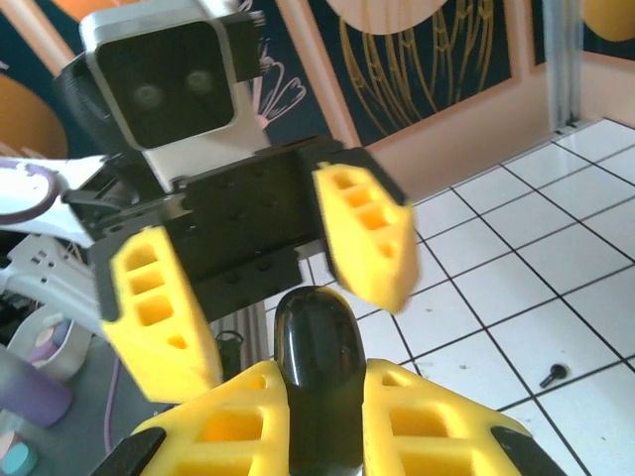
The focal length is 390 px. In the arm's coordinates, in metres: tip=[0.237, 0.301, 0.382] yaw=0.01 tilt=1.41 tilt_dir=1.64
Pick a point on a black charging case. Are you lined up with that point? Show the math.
Black charging case: at (317, 377)
Where the gripper would land if lowered straight down: (325, 386)
Gap right in the picture ≈ 0.003 m
Gap up in the picture ≈ -0.006 m, ignoring height (the point only appears above the landing spot because of the viewpoint)
Picture right, in the arm's axes = (cos(yaw), sin(yaw)) = (cos(0.01), sin(0.01)) = (1.000, 0.010)
Picture up, in the arm's axes = (-sin(yaw), cos(yaw)) = (-0.010, 1.000)
Move = gap right × picture right + gap up × picture up = 0.003 × (1.000, 0.010) + (-0.006) × (-0.010, 1.000) = (0.003, -0.006) m
Goal = tip + move = (0.237, 0.301) + (0.003, -0.006) = (0.240, 0.295) m
Length of the move = √(0.003² + (-0.006)²) = 0.007 m
Lined up (within 0.02 m)? 0.007 < 0.02, so yes
